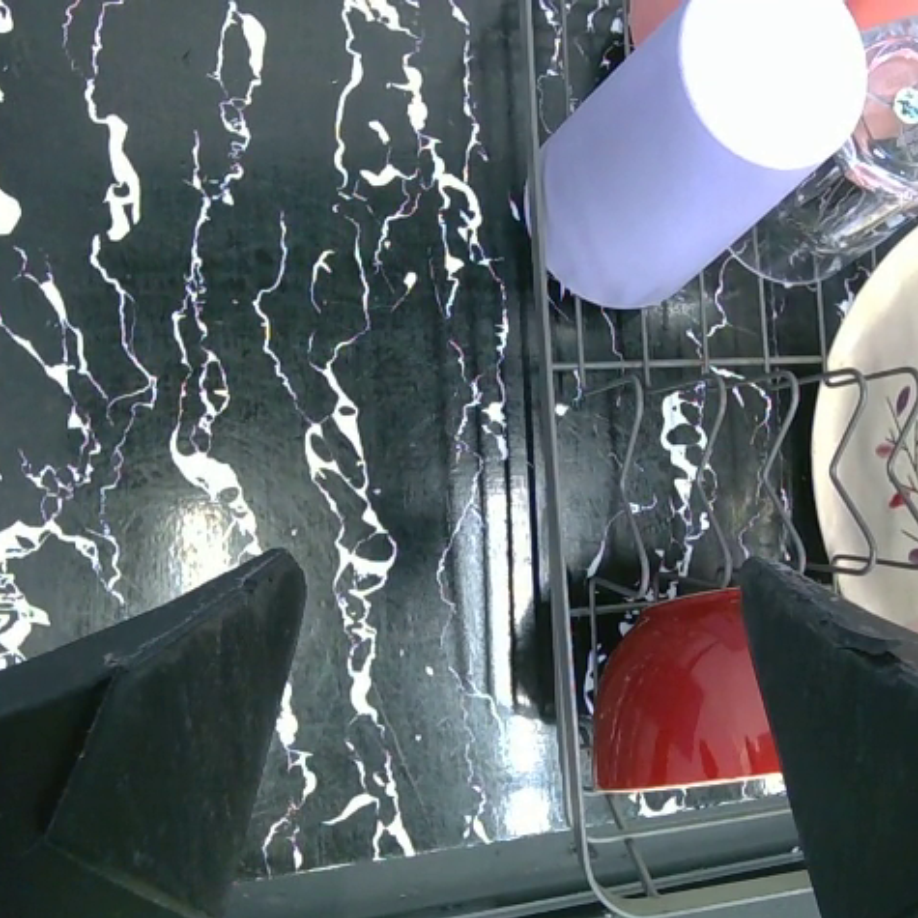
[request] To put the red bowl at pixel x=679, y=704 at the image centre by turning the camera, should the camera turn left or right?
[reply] Right
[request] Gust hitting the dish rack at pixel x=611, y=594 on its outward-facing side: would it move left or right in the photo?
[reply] Left
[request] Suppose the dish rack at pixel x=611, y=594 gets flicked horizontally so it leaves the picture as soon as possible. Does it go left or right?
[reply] Right
